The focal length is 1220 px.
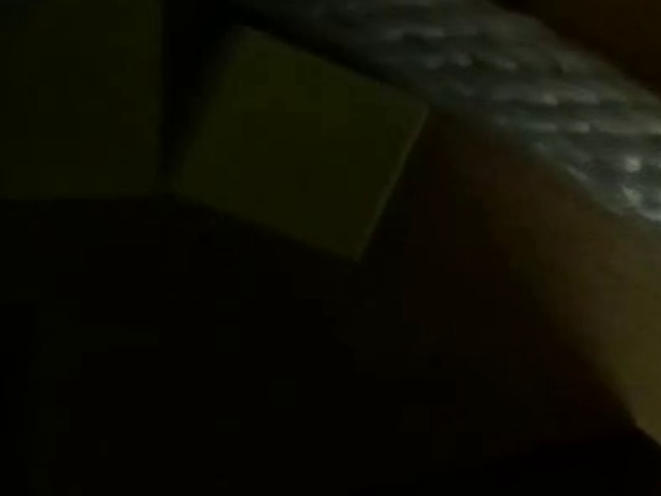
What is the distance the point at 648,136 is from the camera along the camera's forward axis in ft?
0.657

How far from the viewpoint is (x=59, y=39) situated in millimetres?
177

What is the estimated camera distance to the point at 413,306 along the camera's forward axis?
21.7 centimetres

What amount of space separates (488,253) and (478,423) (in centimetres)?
3.1

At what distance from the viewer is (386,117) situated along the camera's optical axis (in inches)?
7.51

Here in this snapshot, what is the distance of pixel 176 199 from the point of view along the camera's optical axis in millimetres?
200

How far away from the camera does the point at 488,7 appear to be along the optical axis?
0.631 ft

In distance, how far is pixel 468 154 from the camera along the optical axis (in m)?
0.212

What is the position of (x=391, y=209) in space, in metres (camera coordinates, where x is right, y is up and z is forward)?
(0.010, 0.007, 0.211)

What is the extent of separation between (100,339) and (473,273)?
0.214 feet

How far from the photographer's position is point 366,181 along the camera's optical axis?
7.59 inches

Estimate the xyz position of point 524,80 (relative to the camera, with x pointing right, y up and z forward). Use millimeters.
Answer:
(29, 26, 194)

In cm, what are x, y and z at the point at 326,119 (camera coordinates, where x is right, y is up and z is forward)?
(-0.1, 2.0, 18.8)

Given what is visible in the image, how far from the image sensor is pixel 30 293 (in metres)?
0.197
